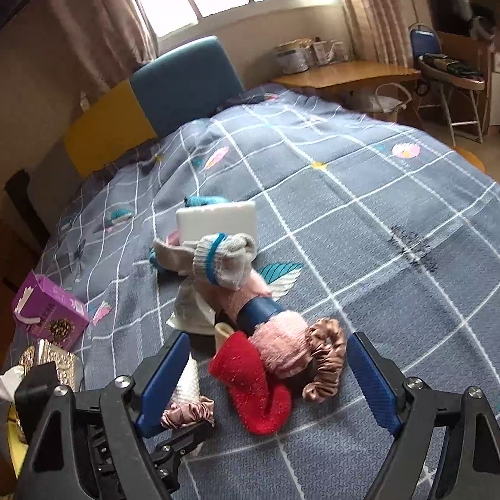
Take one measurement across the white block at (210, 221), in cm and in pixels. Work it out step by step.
Actual size ≈ 9.5 cm
Edges: (177, 222), (256, 221)
Size in pixels = √((256 − 177)² + (222 − 221)²) = 79 px
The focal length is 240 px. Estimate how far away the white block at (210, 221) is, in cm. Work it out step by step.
Depth = focal length × actual size / size in pixels = 240 × 9.5 / 79 = 28.9 cm
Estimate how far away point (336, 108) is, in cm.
57.6
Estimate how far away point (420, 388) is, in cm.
6.5
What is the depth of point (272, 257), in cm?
29.3
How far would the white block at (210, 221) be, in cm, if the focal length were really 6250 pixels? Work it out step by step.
Depth = focal length × actual size / size in pixels = 6250 × 9.5 / 79 = 751.6 cm
